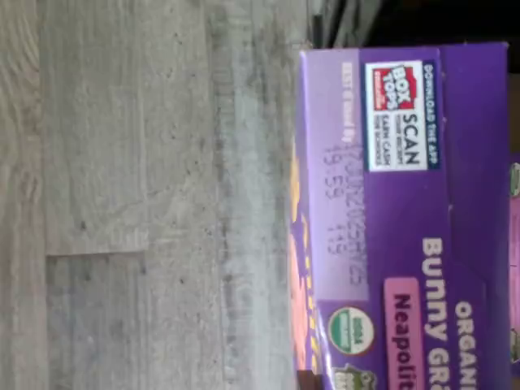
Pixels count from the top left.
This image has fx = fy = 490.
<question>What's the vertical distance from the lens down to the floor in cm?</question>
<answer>around 40.6 centimeters</answer>
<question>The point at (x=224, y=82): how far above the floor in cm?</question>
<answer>around 0.0 centimeters</answer>
